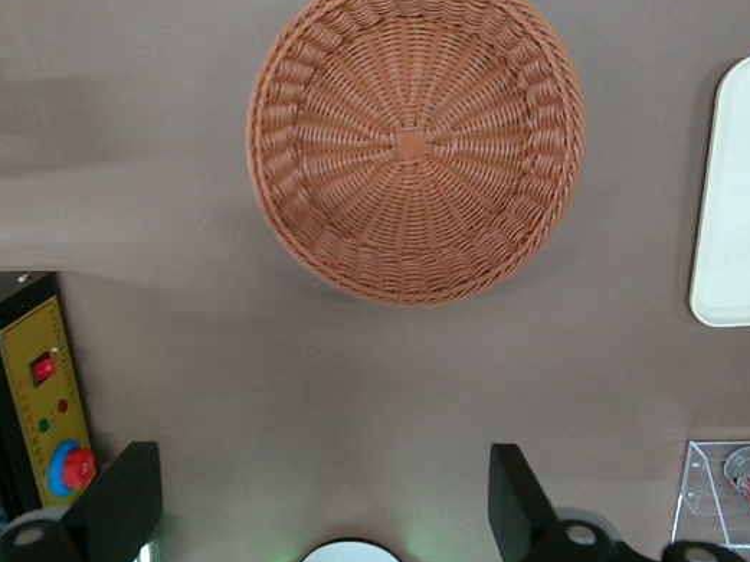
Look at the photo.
- Report the horizontal and vertical correction that brings the gripper in line with the round reddish-brown wicker basket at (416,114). (in inches) Answer in a sentence.
- Correction is 2.2 inches right and 5.4 inches up.
- How far does the arm still need to advance before the fingertips are even with the round reddish-brown wicker basket? (in inches) Tell me briefly.
- Estimated 14.9 inches.
